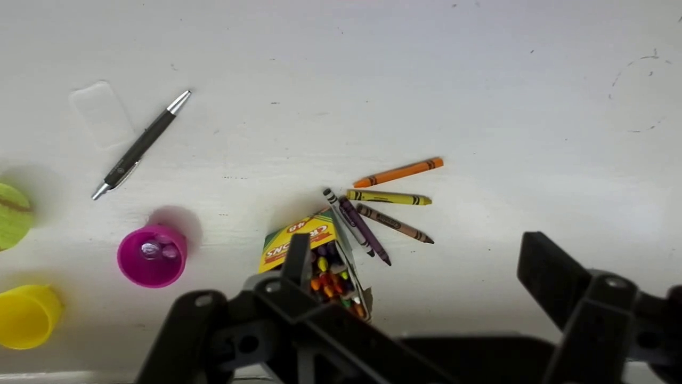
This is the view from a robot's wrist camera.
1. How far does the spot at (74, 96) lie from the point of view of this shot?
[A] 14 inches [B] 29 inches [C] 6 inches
A
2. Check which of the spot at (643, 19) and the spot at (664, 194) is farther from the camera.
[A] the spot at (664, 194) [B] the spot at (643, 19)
A
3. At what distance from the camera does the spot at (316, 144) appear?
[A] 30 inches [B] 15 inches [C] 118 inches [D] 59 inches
B
